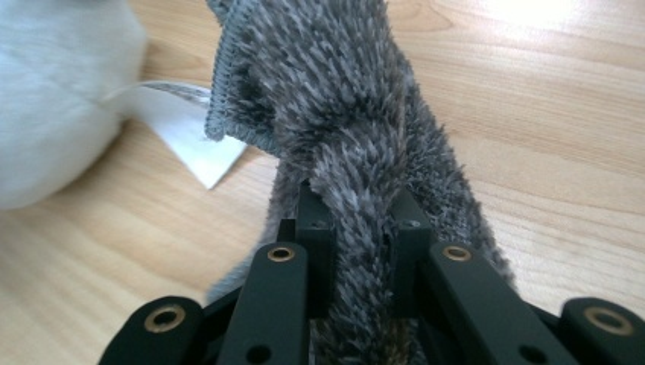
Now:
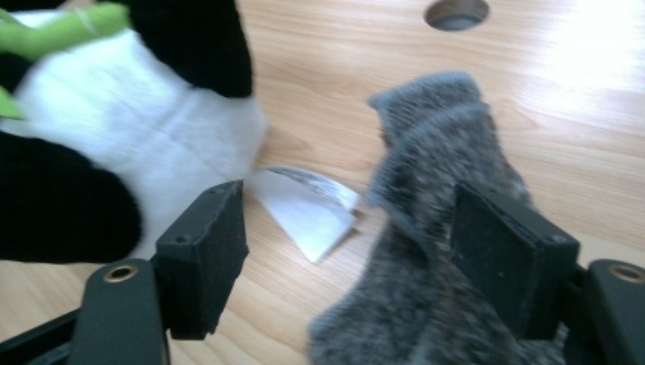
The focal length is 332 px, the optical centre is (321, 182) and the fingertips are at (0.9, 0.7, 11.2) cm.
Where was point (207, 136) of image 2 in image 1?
[43, 42]
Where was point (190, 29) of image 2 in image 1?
out of view
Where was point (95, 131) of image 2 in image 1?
out of view
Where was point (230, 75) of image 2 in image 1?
out of view
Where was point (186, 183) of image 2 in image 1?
[22, 104]
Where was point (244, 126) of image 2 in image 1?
[103, 33]
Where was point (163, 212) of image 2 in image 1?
[0, 142]
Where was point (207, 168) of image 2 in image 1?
[52, 84]
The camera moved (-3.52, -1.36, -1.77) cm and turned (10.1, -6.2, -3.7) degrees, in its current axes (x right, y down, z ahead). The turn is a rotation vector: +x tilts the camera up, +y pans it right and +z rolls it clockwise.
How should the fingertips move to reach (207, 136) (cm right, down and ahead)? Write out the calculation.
Same point in image 1: (43, 42)
Lens distortion: small
With the camera's turn undone = (43, 42) rotated by (-10.1, 6.2, 3.7) degrees = (119, 100)
Shift in x = 119 - 207 = -88 px
Pixels from centre = 119 - 321 = -202 px
Depth = (focal length · move right - pixels from centre · move ahead) / shift = (332 · (-3.52) - (-202) · (-1.77)) / (-88) = (-1168.64 - 357.54) / (-88) = -1526.18 / (-88) = 17.3 cm
Right of the camera = (x - centre x) · depth / focal length = (207 - 321) · 17.3 / 332 = -5.9 cm
Down from the camera = (y - centre y) · depth / focal length = (136 - 182) · 17.3 / 332 = -2.4 cm
From the fingertips = (right, down, depth) - fingertips = (-5.9, -2.4, 17.3) - (0.9, 0.7, 11.2) = (-6.8, -3.1, 6.1) cm
Is that point where the fingertips would close? no
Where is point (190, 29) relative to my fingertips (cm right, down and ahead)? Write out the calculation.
Same point in image 1: out of view, so can't triangulate
Depth ≈ 14.8 cm
Right of the camera = (x - centre x) · depth / focal length = (190 - 321) · 14.8 / 332 = -5.8 cm
Down from the camera = (y - centre y) · depth / focal length = (29 - 182) · 14.8 / 332 = -6.8 cm
From the fingertips = (right, down, depth) - fingertips = (-5.8, -6.8, 14.8) - (0.9, 0.7, 11.2) = (-6.7, -7.5, 3.6) cm
Is that point where the fingertips would close? no
